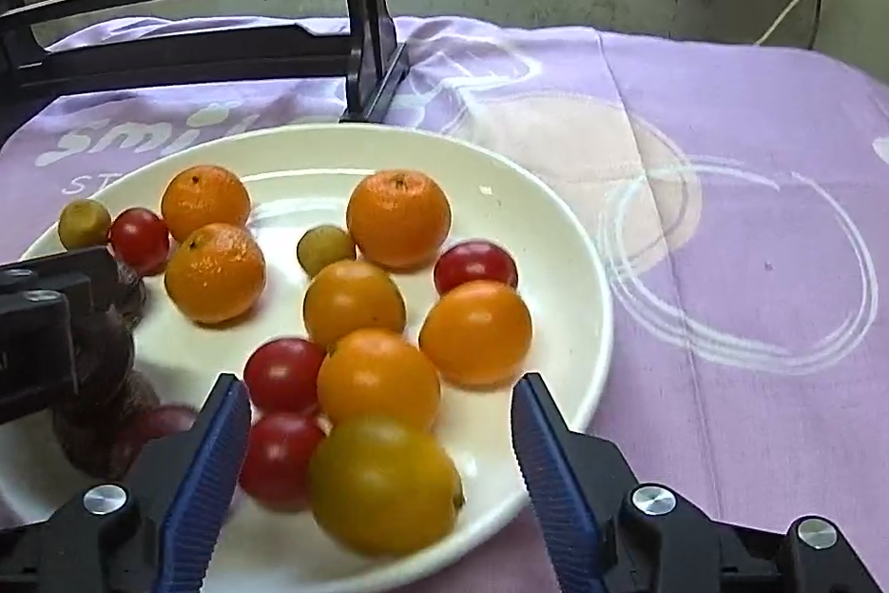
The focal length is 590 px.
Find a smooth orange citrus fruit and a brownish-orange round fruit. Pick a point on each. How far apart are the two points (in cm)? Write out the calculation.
Smooth orange citrus fruit: at (376, 373), depth: about 16.8 cm
Brownish-orange round fruit: at (397, 210), depth: about 24.2 cm
Offset in the image plane: about 5.1 cm
Depth offset = 24.2 - 16.8 = 7.4 cm
Total distance = sqrt(offset in the image plane^2 + depth offset^2) = sqrt(5.1^2 + 7.4^2) = 9.0 cm
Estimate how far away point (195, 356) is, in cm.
22.7
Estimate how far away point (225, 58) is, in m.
0.405
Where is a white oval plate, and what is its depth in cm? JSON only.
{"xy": [276, 563], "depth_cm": 15.3}
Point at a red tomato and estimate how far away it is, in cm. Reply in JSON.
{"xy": [281, 443], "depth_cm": 15.9}
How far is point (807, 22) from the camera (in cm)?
76.1
